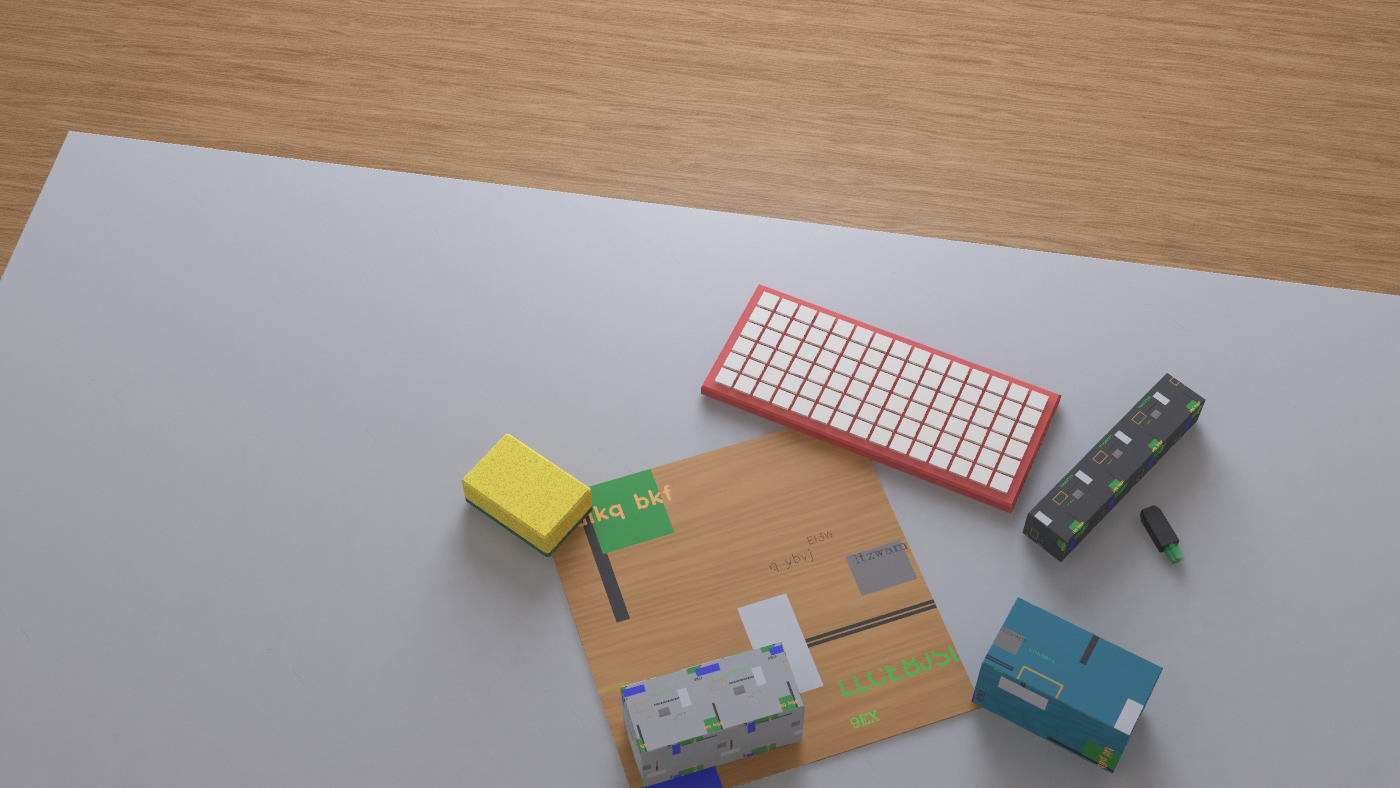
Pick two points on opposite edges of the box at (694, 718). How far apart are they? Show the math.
Physical size ≈ 13.9 cm
Edge pixels: (629, 738), (798, 688)
Size in pixels = sqrt((798 - 629)^2 + (738 - 688)^2) = 176 px
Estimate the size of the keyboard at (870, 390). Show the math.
Physical size ≈ 29.9 cm
Edge pixels: (730, 336), (1036, 454)
Size in pixels = sqrt((1036 - 730)^2 + (454 - 336)^2) = 328 px
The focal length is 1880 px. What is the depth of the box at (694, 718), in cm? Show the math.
Distance from the camera = focal length * physical size / size in pixels = 1880 * 13.9 / 176 = 148.5 cm
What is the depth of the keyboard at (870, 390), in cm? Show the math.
Distance from the camera = focal length * physical size / size in pixels = 1880 * 29.9 / 328 = 171.4 cm
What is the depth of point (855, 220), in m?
2.93
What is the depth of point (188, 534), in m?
1.65
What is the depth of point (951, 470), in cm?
165.7
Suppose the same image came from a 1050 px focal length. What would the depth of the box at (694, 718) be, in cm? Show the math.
Distance from the camera = focal length * physical size / size in pixels = 1050 * 13.9 / 176 = 82.9 cm
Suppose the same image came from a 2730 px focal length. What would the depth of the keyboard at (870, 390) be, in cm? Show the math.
Distance from the camera = focal length * physical size / size in pixels = 2730 * 29.9 / 328 = 248.9 cm
